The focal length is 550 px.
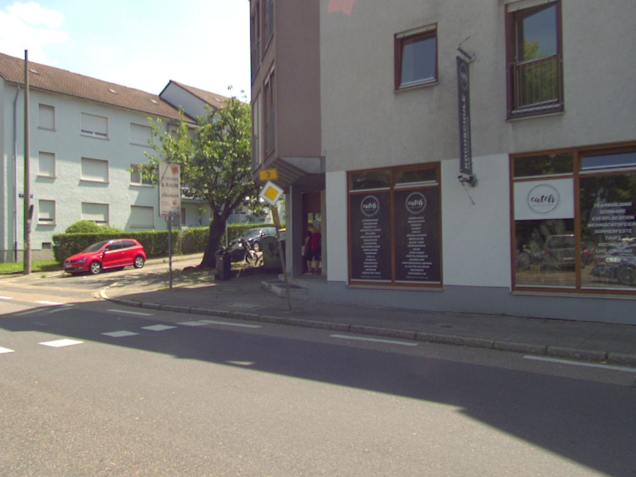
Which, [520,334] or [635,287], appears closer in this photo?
[520,334]

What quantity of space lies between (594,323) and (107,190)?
30.5 m

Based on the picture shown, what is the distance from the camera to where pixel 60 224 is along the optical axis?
102 ft

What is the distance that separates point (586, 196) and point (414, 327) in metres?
4.01

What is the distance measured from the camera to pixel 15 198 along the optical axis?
28783 millimetres

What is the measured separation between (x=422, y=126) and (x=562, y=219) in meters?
3.20

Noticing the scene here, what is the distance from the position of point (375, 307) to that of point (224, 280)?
7882 mm

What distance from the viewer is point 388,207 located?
1257 centimetres

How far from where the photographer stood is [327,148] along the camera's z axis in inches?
523

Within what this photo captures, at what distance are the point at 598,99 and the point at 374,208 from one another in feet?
15.0

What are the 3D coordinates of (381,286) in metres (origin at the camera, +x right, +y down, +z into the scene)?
(1.36, 1.03, 12.61)

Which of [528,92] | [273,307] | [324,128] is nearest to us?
[528,92]

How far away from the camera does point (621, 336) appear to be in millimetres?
9067

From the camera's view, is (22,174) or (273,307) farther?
(22,174)

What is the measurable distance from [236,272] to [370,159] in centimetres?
870

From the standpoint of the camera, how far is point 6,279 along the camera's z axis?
2242 centimetres

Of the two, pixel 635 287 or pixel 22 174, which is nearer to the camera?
pixel 635 287

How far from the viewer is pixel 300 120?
13254mm

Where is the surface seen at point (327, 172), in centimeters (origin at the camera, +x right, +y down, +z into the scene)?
(21, -153, 1325)

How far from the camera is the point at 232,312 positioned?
1173 centimetres

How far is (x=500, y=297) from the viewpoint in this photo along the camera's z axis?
1135cm

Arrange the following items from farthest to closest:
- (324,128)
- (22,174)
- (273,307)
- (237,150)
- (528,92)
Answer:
(22,174) → (237,150) → (324,128) → (273,307) → (528,92)

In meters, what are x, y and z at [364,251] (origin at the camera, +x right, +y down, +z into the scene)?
(1.01, 0.29, 12.85)
